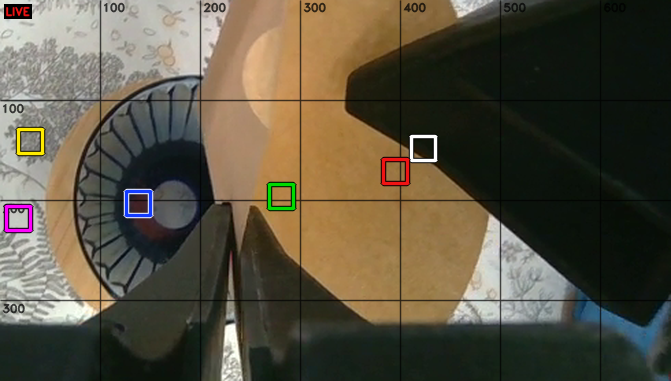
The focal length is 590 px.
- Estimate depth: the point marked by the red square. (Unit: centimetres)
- 16.1 centimeters
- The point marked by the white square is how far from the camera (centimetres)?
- 14.0 centimeters
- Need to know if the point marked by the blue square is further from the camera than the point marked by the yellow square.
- No
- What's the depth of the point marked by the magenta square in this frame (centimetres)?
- 36.1 centimeters
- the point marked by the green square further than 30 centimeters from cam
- No
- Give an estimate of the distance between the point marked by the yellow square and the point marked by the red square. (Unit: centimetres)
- 30.1 centimeters
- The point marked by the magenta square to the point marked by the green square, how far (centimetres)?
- 28.8 centimeters
